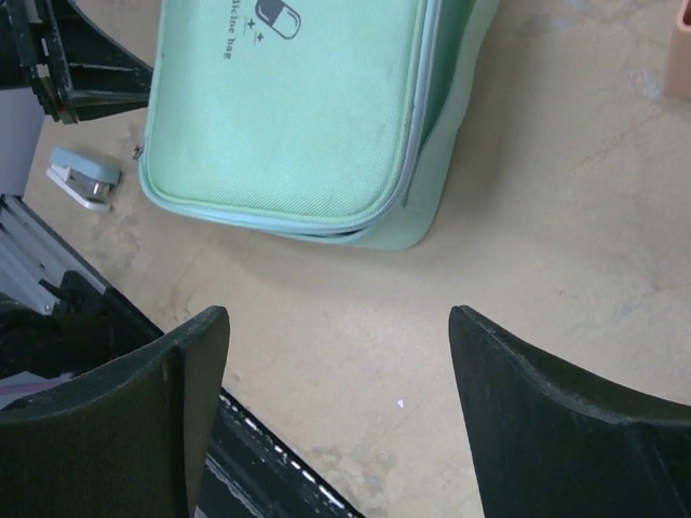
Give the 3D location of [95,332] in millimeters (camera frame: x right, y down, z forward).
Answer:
(-259, 77, 480)

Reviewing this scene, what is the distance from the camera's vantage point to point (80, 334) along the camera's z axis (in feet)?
1.522

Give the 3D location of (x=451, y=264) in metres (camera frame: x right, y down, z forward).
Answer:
(0.074, 0.004, 0.330)

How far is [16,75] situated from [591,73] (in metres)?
0.385

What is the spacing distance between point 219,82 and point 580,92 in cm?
23.2

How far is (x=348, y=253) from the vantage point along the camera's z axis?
0.373 m

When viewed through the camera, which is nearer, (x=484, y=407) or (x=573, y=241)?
(x=484, y=407)

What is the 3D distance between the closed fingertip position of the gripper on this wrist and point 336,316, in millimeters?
230

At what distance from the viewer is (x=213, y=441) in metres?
0.438

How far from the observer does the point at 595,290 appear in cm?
28.6

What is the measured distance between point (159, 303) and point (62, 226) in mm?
203

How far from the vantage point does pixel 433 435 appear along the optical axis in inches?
13.21

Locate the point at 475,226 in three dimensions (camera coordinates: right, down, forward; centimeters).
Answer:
(8.9, -2.2, 32.3)

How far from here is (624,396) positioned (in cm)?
7.7

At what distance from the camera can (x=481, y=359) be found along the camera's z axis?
117mm

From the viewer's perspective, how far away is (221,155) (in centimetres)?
31.3

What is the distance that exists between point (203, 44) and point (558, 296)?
0.290 meters

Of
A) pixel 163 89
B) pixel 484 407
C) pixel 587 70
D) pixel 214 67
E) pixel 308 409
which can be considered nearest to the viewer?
pixel 484 407

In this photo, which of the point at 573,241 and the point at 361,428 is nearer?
the point at 573,241

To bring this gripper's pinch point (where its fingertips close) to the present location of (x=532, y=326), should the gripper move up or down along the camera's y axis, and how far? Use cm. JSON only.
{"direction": "down", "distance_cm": 2.6}

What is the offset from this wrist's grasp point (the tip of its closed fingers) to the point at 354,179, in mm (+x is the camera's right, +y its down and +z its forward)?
(7, -61, 111)

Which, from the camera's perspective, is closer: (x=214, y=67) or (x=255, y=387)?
(x=214, y=67)

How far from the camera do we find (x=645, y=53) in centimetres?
27.5

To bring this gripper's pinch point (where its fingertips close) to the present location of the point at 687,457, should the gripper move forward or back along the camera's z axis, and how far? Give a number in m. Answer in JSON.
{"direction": "back", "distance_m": 0.101}

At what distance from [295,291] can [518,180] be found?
7.74 inches

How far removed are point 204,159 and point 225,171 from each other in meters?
0.022

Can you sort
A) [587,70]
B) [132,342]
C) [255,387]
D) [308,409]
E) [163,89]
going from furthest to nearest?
[132,342] → [255,387] → [308,409] → [163,89] → [587,70]
